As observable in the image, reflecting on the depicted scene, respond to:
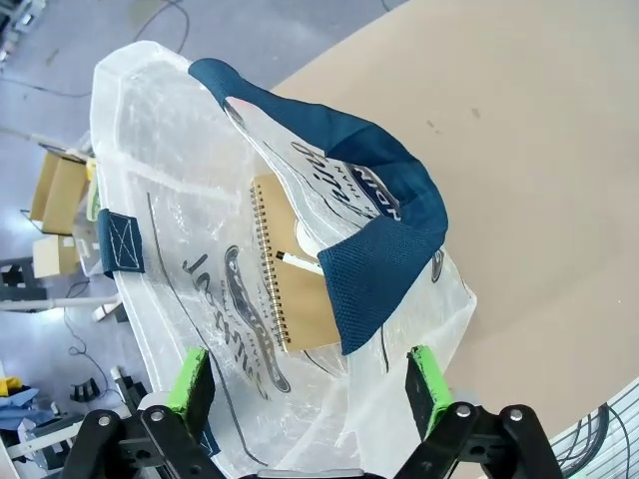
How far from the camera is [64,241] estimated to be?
186.1 centimetres

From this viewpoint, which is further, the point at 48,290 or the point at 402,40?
the point at 48,290

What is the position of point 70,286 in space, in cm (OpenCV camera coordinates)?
(-186.3, 20.1, 216.1)

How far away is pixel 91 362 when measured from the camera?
207.4 cm

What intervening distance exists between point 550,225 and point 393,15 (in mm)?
350

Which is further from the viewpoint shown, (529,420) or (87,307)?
(87,307)

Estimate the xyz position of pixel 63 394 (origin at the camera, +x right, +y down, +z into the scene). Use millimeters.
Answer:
(-2121, 1092, 2215)

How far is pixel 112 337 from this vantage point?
2.00m

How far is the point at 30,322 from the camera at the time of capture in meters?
2.34

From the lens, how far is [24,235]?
2191 millimetres

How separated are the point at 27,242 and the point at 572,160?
10.755 feet

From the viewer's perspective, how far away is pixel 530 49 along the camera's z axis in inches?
14.33

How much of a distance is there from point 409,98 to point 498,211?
179mm

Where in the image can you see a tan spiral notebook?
[301, 307]

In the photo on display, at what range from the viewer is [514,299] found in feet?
1.25

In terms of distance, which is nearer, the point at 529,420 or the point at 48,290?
the point at 529,420

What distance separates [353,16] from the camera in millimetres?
1370

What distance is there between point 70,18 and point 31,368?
3.11 metres
